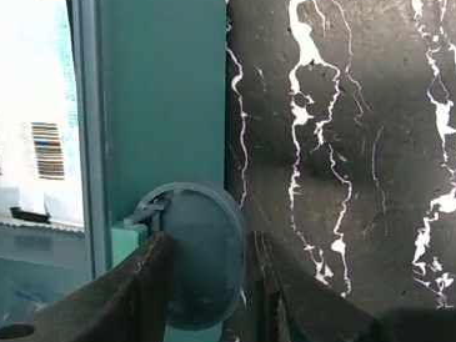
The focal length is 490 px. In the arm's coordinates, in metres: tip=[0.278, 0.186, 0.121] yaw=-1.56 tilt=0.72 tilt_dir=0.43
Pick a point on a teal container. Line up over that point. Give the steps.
Teal container: at (146, 6)
Going straight down, the gripper lands at: (207, 240)
Offset right in the image ≈ -0.022 m
Offset up in the image ≈ 0.069 m
Image right, in the arm's axes = (cos(yaw), sin(yaw)) = (cos(-1.56), sin(-1.56)) = (0.011, -1.000)
Image up, in the arm's axes = (-sin(yaw), cos(yaw)) = (1.000, 0.011)
Move = offset right × image right + offset up × image up = -0.022 × (0.011, -1.000) + 0.069 × (1.000, 0.011) = (0.069, 0.023) m
Goal = tip + move = (0.278, 0.186) + (0.069, 0.023) = (0.347, 0.209) m
Distance to move = √(0.069² + 0.023²) = 0.073 m
Lined up to begin with (within 0.02 m)? 0.073 ≥ 0.02, so no
